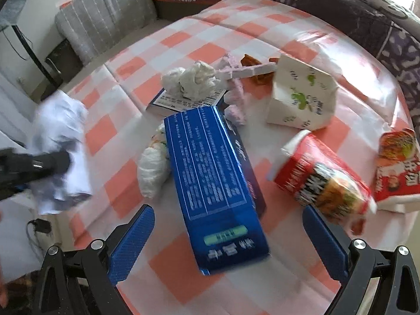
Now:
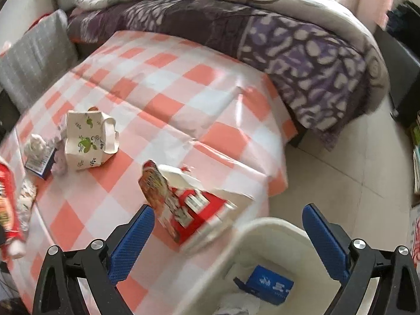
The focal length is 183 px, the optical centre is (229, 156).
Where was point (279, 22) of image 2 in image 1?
[411, 41]
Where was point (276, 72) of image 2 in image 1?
[405, 82]
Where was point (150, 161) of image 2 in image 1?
[411, 137]
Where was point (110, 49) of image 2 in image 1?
[240, 8]
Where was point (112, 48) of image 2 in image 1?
[243, 7]
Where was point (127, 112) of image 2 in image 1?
hidden
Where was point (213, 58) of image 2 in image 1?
[365, 53]
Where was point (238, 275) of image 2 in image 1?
hidden
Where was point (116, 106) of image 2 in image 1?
hidden
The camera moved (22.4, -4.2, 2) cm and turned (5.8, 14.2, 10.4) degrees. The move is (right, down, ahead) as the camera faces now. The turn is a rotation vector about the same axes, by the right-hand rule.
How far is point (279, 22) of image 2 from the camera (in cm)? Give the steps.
Match in image 1: (411, 41)
Lens distortion: too large to triangulate
Depth ~ 30.9 cm
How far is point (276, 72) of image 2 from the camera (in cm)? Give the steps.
Match in image 1: (405, 82)
Lens distortion: too large to triangulate
Depth ~ 36.1 cm
